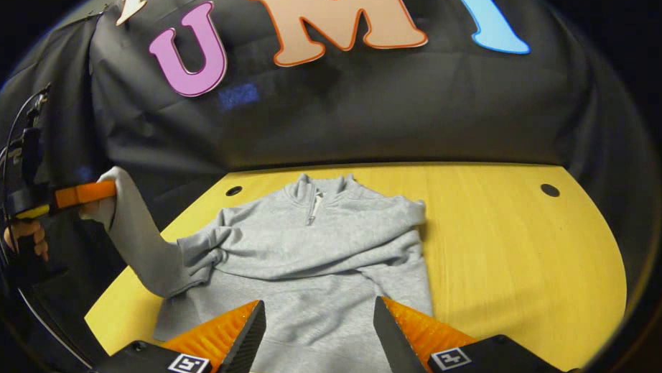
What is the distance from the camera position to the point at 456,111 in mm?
464

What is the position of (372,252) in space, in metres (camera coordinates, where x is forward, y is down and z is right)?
(0.288, 0.097, 0.056)

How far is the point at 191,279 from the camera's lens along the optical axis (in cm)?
31.9

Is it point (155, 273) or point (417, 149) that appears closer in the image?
point (155, 273)

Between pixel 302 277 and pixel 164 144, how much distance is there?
74.0 cm

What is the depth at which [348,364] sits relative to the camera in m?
0.180

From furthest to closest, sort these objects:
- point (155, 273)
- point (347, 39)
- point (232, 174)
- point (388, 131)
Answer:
1. point (232, 174)
2. point (388, 131)
3. point (347, 39)
4. point (155, 273)

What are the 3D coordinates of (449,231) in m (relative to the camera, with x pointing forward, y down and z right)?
(0.347, 0.082, 0.202)

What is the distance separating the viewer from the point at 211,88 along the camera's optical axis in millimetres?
544

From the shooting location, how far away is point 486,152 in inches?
19.49

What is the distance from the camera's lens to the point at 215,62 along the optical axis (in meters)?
0.487

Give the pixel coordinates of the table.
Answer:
[515, 259]

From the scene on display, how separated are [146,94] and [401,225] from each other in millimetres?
875

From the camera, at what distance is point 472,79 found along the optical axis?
0.403m

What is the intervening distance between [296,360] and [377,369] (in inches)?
3.72

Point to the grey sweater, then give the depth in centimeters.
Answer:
(299, 280), 30.4 centimeters

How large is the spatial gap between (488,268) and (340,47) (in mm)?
565

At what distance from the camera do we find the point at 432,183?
484 millimetres
